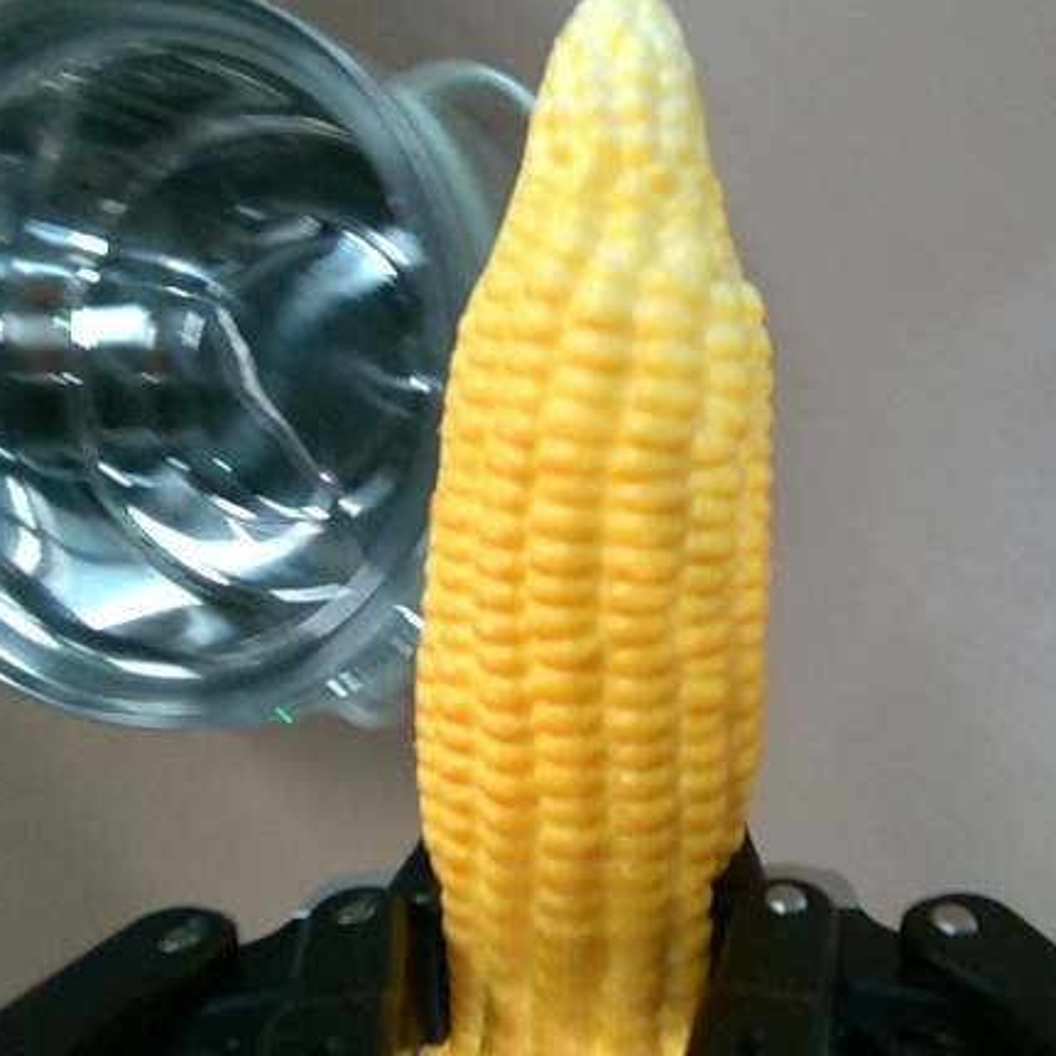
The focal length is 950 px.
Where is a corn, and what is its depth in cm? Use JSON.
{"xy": [599, 542], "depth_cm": 10.9}
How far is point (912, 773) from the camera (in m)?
0.40
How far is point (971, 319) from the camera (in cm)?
37.8
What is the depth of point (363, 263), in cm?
41.2
